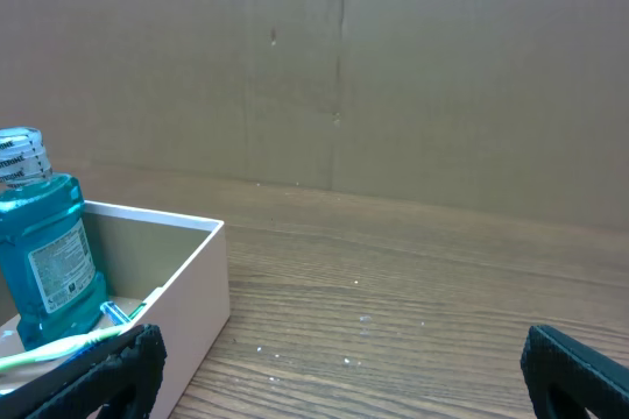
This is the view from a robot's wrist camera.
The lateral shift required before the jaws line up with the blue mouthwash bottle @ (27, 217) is 21.6 cm left.
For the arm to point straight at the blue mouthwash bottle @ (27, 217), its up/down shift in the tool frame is 4.2 cm down.
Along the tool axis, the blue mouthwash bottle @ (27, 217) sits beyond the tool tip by 15.9 cm.
